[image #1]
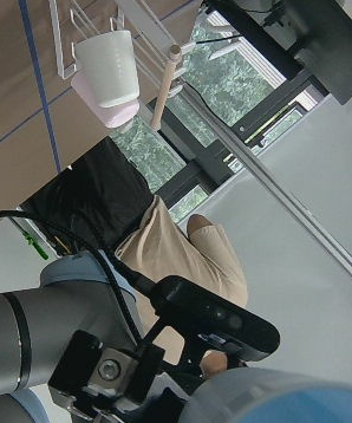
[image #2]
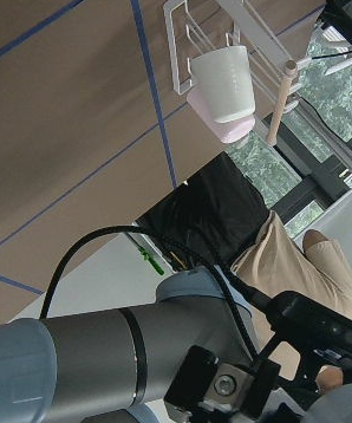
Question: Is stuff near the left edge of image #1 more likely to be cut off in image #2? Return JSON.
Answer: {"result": "no"}

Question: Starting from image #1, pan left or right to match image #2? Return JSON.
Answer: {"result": "left"}

